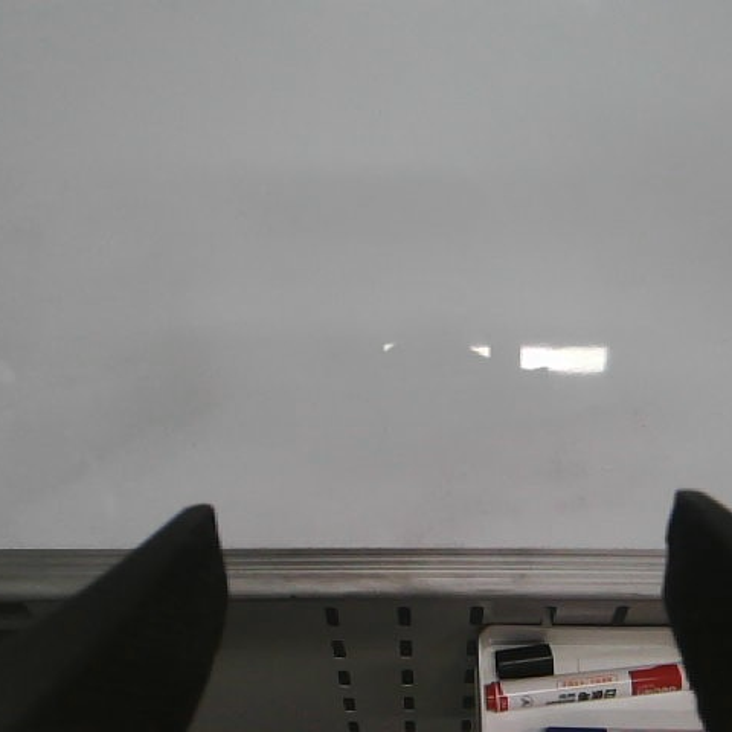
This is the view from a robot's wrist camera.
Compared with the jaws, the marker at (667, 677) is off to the right.
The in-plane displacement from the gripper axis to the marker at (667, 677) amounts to 4.7 inches right and 9.3 inches down.
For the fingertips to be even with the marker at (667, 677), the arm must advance 8.5 inches.
